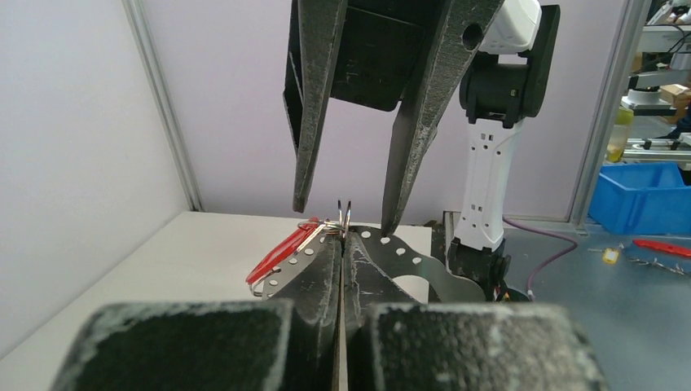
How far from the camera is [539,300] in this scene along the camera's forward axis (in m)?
0.616

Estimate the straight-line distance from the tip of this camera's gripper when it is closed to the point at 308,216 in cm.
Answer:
86.1

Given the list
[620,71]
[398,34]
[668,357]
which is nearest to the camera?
[398,34]

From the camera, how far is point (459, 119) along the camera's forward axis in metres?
0.789

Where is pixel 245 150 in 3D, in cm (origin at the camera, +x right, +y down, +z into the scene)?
(-27.6, -12.6, 94.9)

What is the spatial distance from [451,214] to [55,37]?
91.7 centimetres

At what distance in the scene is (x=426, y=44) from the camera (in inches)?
5.99

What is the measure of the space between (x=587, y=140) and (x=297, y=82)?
79.1 centimetres

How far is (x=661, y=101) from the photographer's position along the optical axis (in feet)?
4.574

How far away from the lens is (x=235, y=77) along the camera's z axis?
858 millimetres

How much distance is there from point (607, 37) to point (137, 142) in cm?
104.3

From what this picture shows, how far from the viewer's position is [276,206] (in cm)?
101.2

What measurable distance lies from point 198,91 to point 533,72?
30.93 inches

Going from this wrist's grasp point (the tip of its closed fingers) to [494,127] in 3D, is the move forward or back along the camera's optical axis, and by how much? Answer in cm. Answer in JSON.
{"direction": "forward", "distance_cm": 30.0}

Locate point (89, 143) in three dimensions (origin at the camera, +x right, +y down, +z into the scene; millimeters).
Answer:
(-549, -113, 737)

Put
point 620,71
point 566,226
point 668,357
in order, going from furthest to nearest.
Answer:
1. point 566,226
2. point 620,71
3. point 668,357

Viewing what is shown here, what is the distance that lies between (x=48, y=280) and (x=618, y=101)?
118.2 cm

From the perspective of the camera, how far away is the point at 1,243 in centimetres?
59.5

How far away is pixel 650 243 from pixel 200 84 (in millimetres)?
1087

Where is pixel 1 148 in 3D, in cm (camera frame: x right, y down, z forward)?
(-58.5, -8.2, 58.8)

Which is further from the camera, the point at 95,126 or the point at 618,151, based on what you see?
the point at 618,151

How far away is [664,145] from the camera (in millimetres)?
1159

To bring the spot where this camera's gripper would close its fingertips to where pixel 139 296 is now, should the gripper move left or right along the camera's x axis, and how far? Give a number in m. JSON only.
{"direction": "left", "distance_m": 0.420}

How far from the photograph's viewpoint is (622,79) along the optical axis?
680 mm

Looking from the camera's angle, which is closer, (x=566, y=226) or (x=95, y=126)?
(x=95, y=126)

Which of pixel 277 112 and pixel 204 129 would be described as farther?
pixel 204 129

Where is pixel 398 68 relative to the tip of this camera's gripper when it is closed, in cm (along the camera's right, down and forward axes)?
(2.7, -8.1, 2.2)
